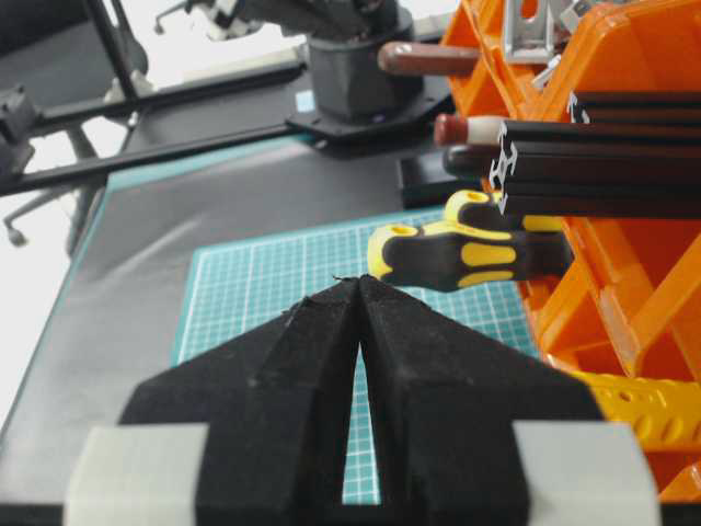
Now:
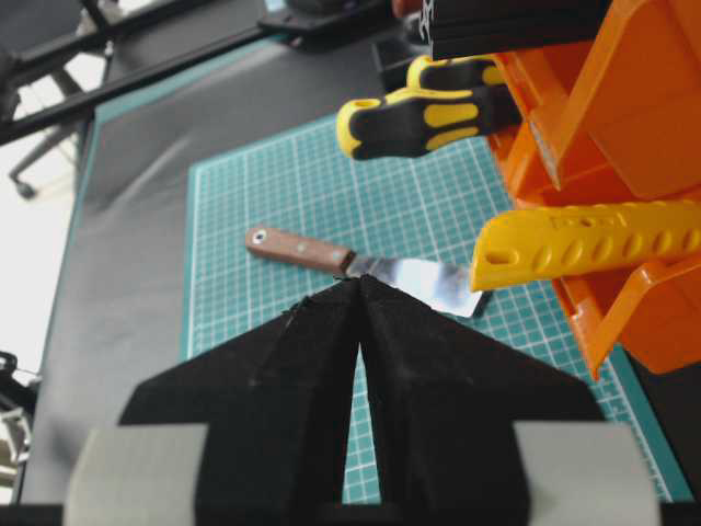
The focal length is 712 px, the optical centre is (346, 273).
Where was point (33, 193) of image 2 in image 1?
[23, 241]
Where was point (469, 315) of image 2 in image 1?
hidden
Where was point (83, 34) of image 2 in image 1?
[110, 102]
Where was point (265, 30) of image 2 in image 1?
[292, 128]
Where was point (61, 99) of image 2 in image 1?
[76, 160]
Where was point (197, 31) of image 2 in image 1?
[224, 117]
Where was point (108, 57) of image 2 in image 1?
[131, 128]
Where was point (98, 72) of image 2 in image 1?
[118, 141]
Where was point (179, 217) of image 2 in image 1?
[175, 300]
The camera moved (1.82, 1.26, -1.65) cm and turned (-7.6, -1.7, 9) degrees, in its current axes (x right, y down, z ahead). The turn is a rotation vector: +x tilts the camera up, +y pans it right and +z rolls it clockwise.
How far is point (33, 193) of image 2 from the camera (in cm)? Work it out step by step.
Same point in image 1: (23, 241)
Lens distortion: small
Corrected for the turn = (23, 241) rotated by (7.6, 1.7, -9) degrees = (37, 196)
Disparity in x = 37 − 33 = 4 px, too small to triangulate
Depth ≈ 195.5 cm
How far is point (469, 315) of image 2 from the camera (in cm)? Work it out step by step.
Same point in image 1: hidden, so can't triangulate
Depth ≈ 43.9 cm
